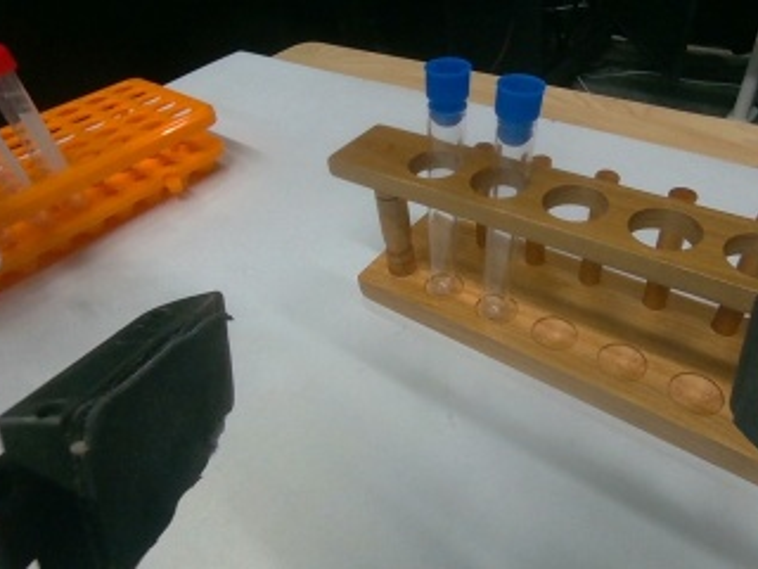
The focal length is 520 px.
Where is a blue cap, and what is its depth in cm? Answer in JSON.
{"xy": [448, 69], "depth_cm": 18.2}
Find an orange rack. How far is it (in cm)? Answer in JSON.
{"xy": [140, 148], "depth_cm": 33.9}
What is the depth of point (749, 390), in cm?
8.1
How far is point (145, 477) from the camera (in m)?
0.06
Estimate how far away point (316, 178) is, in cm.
37.4
